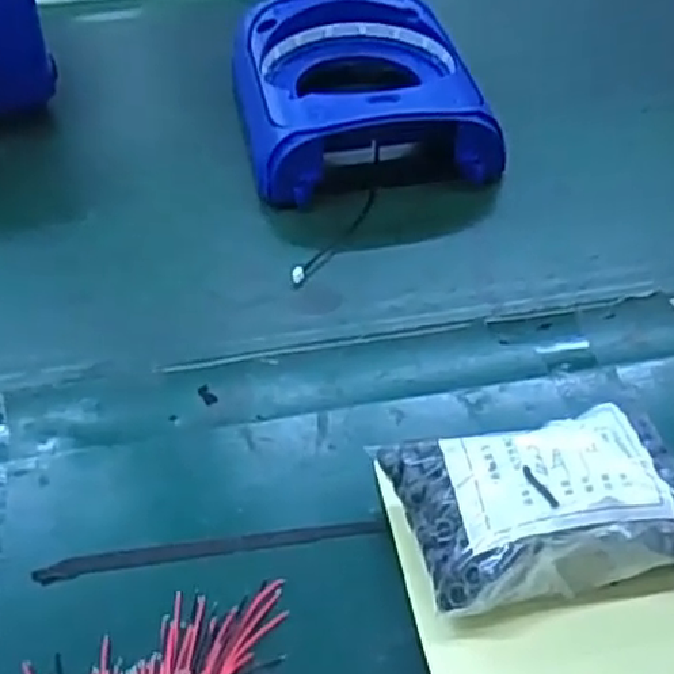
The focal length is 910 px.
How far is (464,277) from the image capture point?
0.57 meters

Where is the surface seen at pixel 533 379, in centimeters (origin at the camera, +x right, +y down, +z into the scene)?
(10.8, 2.3, 49.6)

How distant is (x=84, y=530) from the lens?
1.409ft

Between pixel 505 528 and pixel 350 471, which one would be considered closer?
pixel 505 528

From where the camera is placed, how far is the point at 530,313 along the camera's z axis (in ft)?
1.74

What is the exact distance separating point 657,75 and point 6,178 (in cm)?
53.5

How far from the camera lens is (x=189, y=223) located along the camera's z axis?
0.60m

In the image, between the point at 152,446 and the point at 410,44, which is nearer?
the point at 152,446

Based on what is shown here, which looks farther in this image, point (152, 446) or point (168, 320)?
point (168, 320)

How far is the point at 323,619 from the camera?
15.37 inches

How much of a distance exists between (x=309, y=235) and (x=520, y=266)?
5.39 inches

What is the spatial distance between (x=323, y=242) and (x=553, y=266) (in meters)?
0.15

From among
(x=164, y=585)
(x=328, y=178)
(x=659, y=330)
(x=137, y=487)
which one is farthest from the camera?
(x=328, y=178)

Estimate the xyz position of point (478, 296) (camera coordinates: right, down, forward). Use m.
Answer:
(0.085, -0.024, 0.551)

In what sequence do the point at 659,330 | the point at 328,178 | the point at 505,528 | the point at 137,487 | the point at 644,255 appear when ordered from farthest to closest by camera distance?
the point at 328,178 → the point at 644,255 → the point at 659,330 → the point at 137,487 → the point at 505,528

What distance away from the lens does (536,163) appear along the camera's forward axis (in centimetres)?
68.3

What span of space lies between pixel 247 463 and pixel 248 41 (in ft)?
1.20

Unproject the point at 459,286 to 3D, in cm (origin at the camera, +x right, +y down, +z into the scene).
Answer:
(7.5, -3.0, 55.8)

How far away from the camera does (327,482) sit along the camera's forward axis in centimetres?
44.5

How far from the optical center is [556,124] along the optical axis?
730 millimetres

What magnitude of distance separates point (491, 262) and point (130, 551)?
0.953ft

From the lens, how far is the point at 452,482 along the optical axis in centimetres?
38.5

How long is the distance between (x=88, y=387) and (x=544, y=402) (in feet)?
0.82
